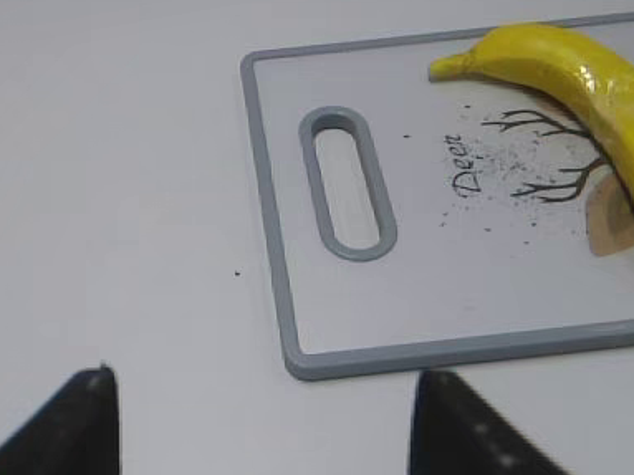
From the hand's current position, the board @ column 295, row 259 is to the right.
